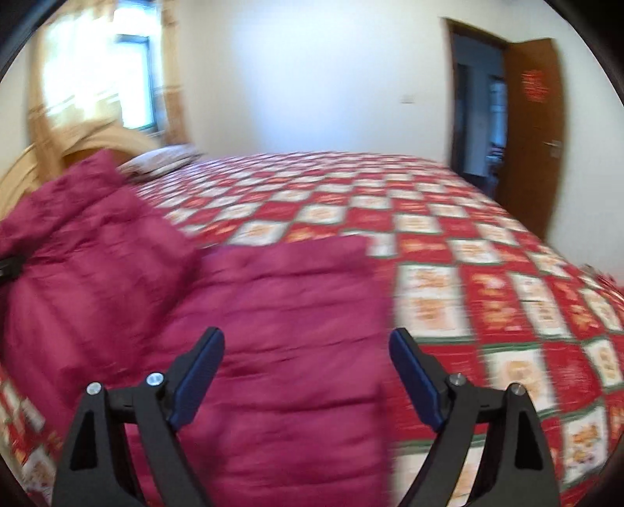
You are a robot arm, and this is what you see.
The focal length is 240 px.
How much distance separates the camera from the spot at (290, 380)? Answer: 17.3 centimeters
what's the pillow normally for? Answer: It supports the head while someone is lying down or sleeping.
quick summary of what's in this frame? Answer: A bedroom with a magenta quilted item on a bed with a red and white checked cover, gripper fingers in front, and a window and a brown door in the background.
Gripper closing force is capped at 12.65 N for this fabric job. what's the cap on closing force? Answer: 12.65 N
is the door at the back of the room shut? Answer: No, it's standing open.
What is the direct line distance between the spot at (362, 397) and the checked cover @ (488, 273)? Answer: 27.0 centimeters
